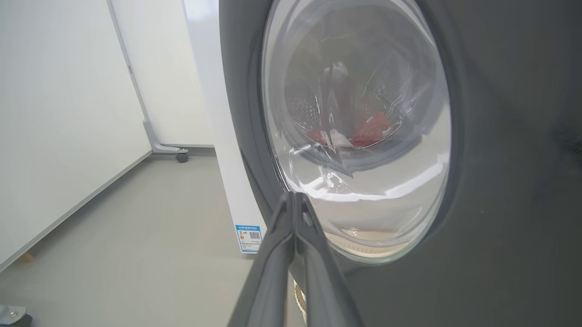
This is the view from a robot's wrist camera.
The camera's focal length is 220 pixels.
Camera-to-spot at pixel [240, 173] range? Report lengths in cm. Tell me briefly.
The spot at pixel [240, 173] sits 47.1 cm from the camera.
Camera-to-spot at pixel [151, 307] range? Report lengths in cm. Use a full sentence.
The estimated depth of the spot at pixel [151, 307] from the camera is 49.9 cm.
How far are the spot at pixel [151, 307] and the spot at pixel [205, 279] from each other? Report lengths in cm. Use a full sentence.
The distance from the spot at pixel [151, 307] to the spot at pixel [205, 279] is 12.5 cm.
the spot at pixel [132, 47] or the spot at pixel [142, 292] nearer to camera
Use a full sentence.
Between the spot at pixel [132, 47] and the spot at pixel [142, 292], the one closer to the camera is the spot at pixel [142, 292].
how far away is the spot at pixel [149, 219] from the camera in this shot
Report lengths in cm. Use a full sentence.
From where the picture was taken, the spot at pixel [149, 219] is about 77.0 cm away.
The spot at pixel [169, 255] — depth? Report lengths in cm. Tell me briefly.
The spot at pixel [169, 255] sits 63.0 cm from the camera.
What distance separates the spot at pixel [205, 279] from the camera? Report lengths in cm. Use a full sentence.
From the viewpoint of this photo, the spot at pixel [205, 279] is 56.2 cm away.
